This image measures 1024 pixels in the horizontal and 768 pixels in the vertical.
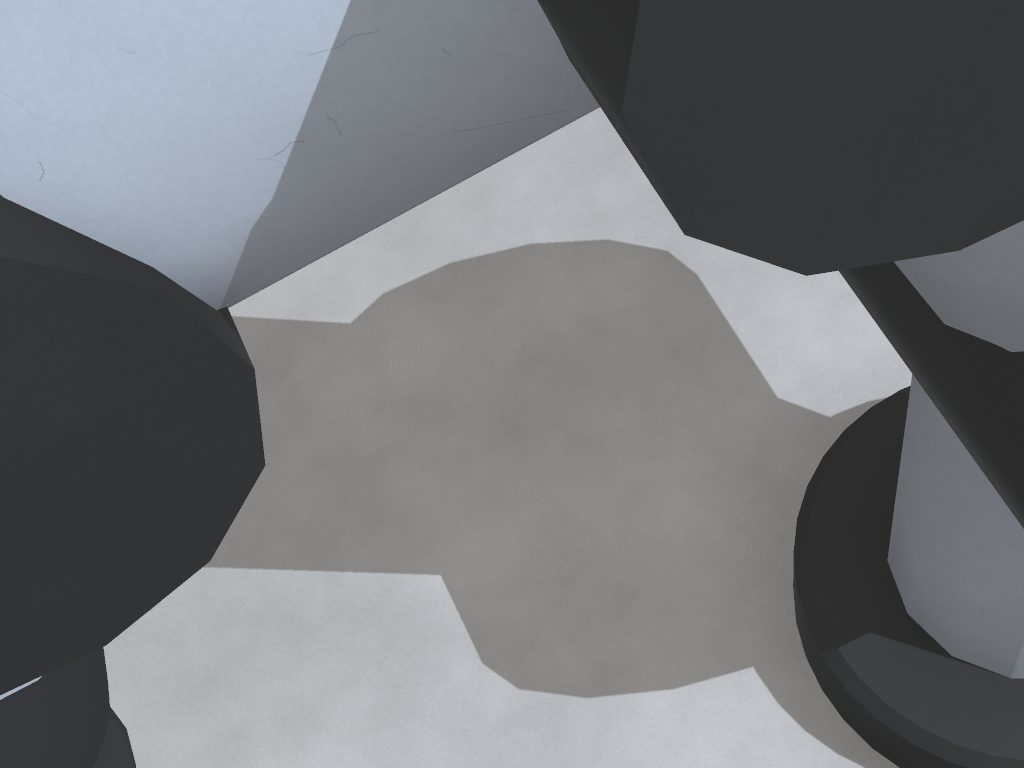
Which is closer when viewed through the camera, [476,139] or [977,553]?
[476,139]

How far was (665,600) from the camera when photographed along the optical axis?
1.652 feet

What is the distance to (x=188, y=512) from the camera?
21.7 cm

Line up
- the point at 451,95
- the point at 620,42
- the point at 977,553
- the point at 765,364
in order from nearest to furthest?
the point at 620,42 → the point at 451,95 → the point at 977,553 → the point at 765,364

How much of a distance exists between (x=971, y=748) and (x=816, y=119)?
0.32m

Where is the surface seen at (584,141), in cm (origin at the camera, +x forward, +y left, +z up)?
(60.1, -2.7, 9.2)

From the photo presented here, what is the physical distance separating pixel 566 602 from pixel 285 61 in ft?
1.19

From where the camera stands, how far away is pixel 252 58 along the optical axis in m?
0.16

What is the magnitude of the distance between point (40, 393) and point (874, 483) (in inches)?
13.17

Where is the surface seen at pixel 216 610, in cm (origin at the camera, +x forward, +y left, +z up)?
(52.5, 9.8, -7.5)

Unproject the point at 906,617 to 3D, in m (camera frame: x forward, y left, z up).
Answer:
(0.453, -0.113, -0.067)

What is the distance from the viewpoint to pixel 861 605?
17.97 inches

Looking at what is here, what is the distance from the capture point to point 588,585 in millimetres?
510

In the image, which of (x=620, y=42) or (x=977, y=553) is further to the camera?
(x=977, y=553)

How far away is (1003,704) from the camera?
43.6 centimetres

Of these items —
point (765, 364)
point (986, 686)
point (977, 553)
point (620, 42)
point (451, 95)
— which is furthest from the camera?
point (765, 364)

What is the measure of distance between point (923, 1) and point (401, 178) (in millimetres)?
64

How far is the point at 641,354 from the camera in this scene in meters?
0.55

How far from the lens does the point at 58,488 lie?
200mm

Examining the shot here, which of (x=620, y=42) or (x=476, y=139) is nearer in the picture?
(x=620, y=42)

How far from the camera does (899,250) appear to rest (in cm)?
17.5

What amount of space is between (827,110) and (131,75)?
7.1 cm

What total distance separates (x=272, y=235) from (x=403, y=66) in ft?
0.10
